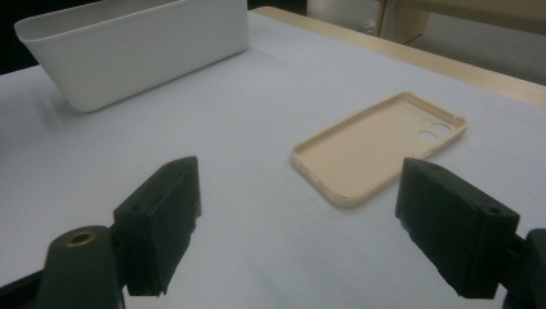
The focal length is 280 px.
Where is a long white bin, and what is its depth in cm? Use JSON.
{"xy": [111, 46], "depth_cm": 31.7}
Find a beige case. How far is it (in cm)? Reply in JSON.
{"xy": [348, 160], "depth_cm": 26.0}
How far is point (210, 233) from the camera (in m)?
0.215
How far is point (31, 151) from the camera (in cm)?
30.0
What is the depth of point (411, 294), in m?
0.175
